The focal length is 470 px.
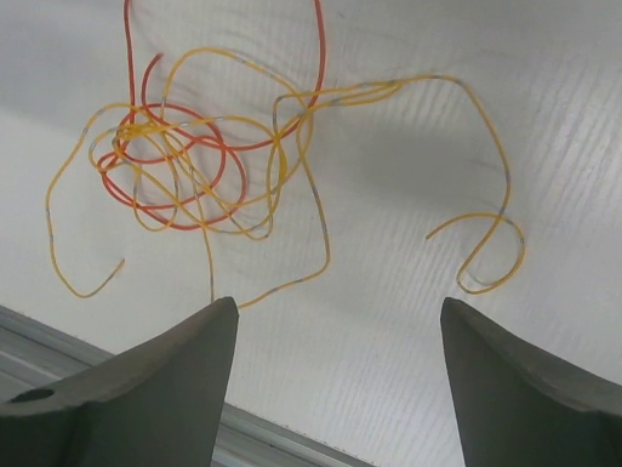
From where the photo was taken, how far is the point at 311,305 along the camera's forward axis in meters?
0.257

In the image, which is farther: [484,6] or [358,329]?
[358,329]

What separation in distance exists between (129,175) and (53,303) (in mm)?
113

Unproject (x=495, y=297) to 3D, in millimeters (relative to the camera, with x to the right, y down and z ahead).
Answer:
(89, 30, 224)

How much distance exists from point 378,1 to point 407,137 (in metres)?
0.059

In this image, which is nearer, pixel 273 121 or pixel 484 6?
pixel 484 6

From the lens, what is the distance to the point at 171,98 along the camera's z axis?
0.825 ft

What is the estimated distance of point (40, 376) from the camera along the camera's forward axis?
1.123 ft

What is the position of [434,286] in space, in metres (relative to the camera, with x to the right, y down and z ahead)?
(0.062, 0.026, 0.232)

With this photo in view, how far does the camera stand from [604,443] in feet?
0.182

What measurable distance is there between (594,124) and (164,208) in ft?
0.703

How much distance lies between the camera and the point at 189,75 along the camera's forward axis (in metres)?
0.245

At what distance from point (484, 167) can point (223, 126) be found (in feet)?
0.421

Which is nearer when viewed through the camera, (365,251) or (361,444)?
(365,251)

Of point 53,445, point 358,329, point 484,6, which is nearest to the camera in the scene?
point 53,445

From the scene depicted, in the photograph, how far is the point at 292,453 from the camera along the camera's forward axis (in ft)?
0.954

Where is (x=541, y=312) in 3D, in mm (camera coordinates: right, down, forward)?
(110, 37, 218)

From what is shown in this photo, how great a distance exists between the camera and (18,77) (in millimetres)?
278

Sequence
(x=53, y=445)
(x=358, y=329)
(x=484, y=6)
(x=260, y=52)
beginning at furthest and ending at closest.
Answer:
1. (x=358, y=329)
2. (x=260, y=52)
3. (x=484, y=6)
4. (x=53, y=445)

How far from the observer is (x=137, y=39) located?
0.249 meters

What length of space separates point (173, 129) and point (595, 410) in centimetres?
23.5

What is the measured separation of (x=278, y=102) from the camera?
23.4cm

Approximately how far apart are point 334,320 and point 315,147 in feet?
0.299
